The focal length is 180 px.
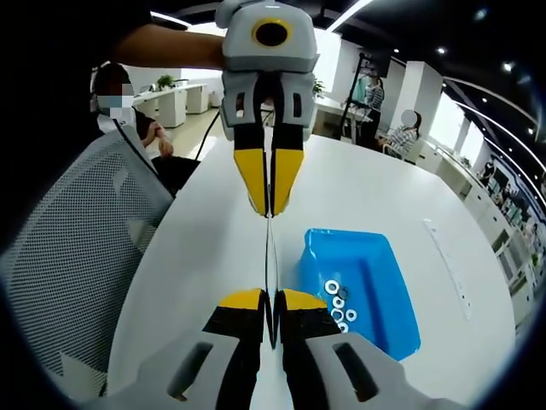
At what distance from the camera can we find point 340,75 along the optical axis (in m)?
3.07

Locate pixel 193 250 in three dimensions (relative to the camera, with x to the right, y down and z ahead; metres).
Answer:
(-0.109, 0.056, 0.221)

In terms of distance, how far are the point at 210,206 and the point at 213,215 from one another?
2.4 cm

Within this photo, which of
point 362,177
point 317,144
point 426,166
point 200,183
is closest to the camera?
point 200,183

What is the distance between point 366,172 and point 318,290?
1.507 feet

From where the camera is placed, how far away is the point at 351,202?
35.9cm

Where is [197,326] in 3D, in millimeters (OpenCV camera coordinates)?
(-82, 125, 149)

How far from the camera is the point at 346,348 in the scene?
0.158ft

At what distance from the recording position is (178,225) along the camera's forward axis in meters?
0.25

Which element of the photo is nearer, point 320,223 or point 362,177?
point 320,223

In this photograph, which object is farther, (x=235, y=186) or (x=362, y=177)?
(x=362, y=177)

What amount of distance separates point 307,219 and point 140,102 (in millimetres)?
2887

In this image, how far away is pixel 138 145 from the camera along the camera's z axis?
213mm

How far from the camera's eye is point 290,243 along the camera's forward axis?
0.26 m

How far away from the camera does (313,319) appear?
0.227ft

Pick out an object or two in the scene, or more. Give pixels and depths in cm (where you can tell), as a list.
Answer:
- blue container (380, 260): 21.3 cm
- thin metal tweezers (270, 248)
- mesh chair (78, 248)

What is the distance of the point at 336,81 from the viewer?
3193 mm

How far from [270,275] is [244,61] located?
0.753 feet
